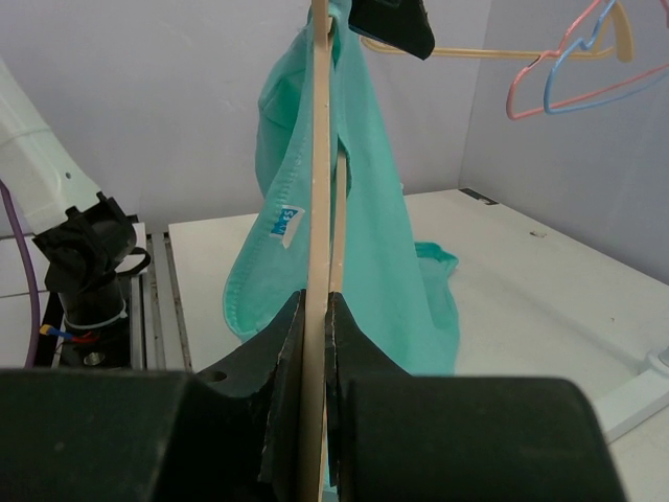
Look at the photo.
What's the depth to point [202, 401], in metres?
0.041 metres
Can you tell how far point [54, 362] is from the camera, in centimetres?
43.8 centimetres
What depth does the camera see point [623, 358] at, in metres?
0.479 metres
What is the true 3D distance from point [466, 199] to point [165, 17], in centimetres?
69.5 centimetres
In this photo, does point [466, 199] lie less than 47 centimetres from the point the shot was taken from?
No
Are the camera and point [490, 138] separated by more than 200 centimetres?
No
